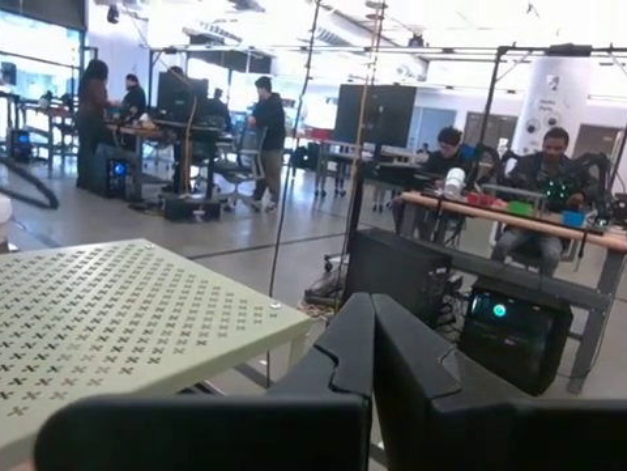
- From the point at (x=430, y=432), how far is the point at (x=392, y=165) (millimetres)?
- Close to 3166 mm.
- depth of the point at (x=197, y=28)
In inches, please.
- Depth: 181.6 in.
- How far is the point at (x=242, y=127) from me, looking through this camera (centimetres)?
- Maybe 469.8 cm.
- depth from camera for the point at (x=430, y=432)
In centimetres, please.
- Somewhere near 5.8 cm.
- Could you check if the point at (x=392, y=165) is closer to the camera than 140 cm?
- no
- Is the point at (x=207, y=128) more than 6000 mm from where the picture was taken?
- no
